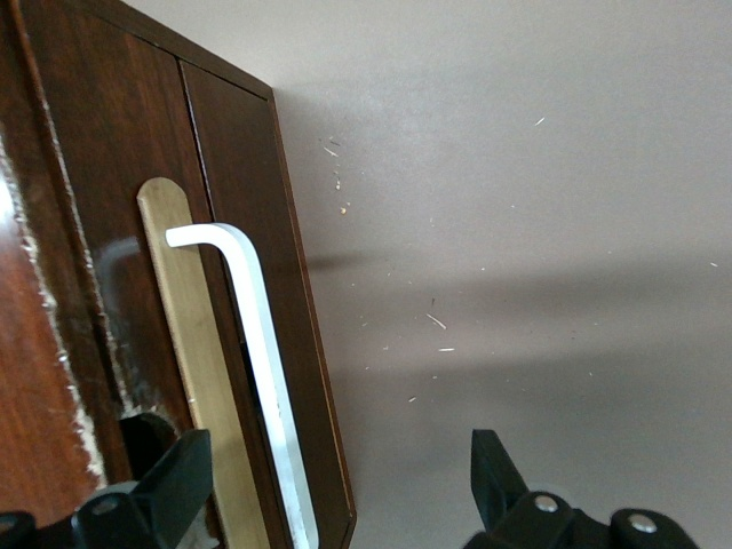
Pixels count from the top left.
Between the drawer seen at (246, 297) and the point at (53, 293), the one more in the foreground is the point at (53, 293).
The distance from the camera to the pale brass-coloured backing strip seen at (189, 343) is 7 inches.
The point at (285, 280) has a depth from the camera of 11 inches.
